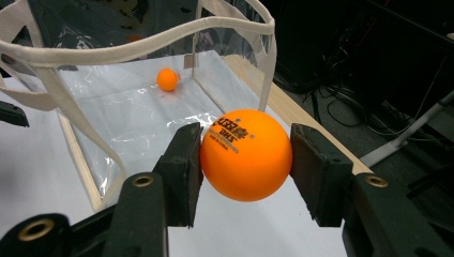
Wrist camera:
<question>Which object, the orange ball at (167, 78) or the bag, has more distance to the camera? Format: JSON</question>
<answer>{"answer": "orange ball"}</answer>
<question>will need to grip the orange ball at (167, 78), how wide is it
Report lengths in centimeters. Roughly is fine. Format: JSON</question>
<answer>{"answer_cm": 4}</answer>
